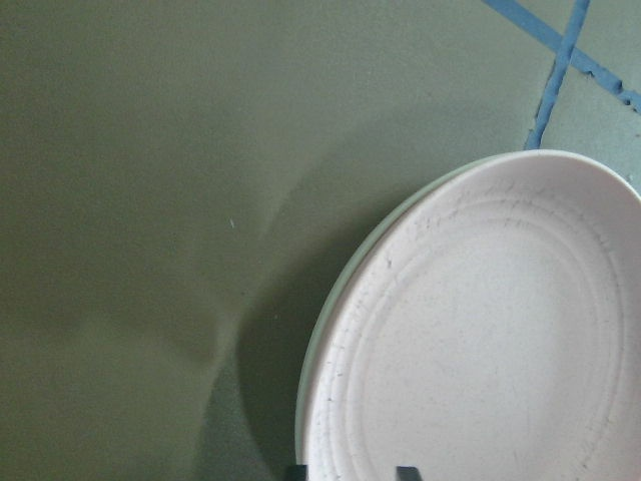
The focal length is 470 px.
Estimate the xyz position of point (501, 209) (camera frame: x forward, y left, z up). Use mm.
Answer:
(223, -86, 16)

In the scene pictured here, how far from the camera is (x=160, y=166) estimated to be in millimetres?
177

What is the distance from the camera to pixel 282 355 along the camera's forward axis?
0.204m

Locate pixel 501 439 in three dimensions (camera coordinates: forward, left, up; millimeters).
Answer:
(249, -96, -105)

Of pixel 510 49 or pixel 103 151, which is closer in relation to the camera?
pixel 103 151

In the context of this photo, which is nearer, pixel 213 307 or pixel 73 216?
pixel 73 216

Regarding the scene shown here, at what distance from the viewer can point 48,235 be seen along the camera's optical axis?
0.166 m

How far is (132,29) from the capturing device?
0.550ft

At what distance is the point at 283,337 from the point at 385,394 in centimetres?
5.6

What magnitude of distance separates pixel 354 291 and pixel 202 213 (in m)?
0.067

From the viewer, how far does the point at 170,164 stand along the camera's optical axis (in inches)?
7.01

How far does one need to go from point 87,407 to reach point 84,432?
1.0cm

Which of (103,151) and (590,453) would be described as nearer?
(103,151)

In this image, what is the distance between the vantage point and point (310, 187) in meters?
0.200

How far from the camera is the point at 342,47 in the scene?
7.77 inches

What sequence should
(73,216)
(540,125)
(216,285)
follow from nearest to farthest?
(73,216), (216,285), (540,125)

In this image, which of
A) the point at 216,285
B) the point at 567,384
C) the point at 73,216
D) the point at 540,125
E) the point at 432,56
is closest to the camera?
the point at 73,216

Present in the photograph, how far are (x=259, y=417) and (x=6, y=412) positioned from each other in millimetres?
96

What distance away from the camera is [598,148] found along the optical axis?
26.0 cm

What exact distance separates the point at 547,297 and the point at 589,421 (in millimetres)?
87

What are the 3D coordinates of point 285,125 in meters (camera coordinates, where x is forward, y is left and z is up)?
(0.193, 0.014, 0.049)

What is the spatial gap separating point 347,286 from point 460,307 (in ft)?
0.245

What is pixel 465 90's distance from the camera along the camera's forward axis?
8.77 inches
